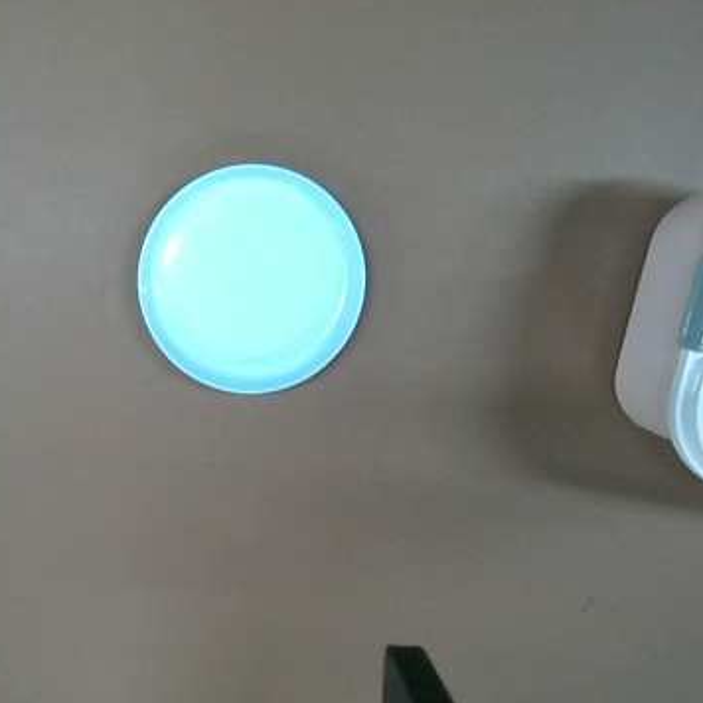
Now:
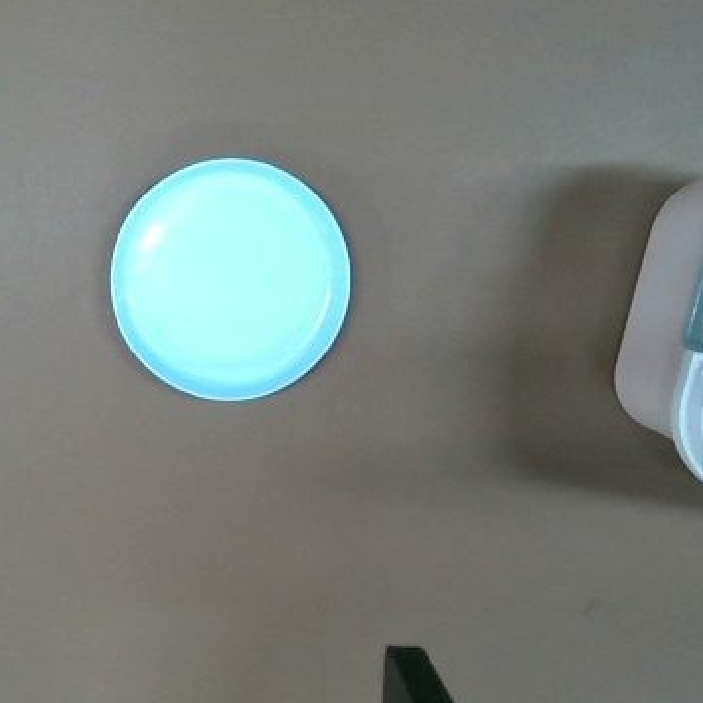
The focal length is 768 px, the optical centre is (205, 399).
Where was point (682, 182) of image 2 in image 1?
[680, 198]
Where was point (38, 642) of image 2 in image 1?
[56, 625]
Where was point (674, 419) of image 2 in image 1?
[670, 416]
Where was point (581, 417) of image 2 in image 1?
[583, 419]
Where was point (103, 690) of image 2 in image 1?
[117, 674]
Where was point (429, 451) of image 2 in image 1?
[437, 448]
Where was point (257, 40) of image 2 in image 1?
[283, 55]
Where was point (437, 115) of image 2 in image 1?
[450, 129]
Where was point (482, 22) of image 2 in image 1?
[494, 44]
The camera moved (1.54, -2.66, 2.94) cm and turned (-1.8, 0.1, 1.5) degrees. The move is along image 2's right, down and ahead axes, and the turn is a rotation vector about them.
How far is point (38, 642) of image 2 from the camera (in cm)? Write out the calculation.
In image 1: (56, 625)
Lens distortion: small
Corrected for the turn = (56, 625) rotated by (1.8, -0.1, -1.5) degrees = (62, 603)
Disparity in y = 603 − 642 = -39 px
Pixels from centre = 603 − 399 = 204 px
Depth = (focal length × move down − pixels from centre × move ahead) ÷ disparity = (768 × (-2.66) − 204 × 2.94) ÷ (-39) = (-2042.88 − 599.76) ÷ (-39) = -2642.64 ÷ (-39) = 67.8 cm
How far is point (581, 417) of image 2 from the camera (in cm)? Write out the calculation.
In image 1: (583, 419)
Lens distortion: small
Corrected for the turn = (583, 419) rotated by (1.8, -0.1, -1.5) degrees = (581, 385)
Disparity in y = 385 − 417 = -32 px
Pixels from centre = 385 − 399 = -14 px
Depth = (focal length × move down − pixels from centre × move ahead) ÷ disparity = (768 × (-2.66) − (-14) × 2.94) ÷ (-32) = (-2042.88 − (-41.16)) ÷ (-32) = -2001.72 ÷ (-32) = 62.6 cm
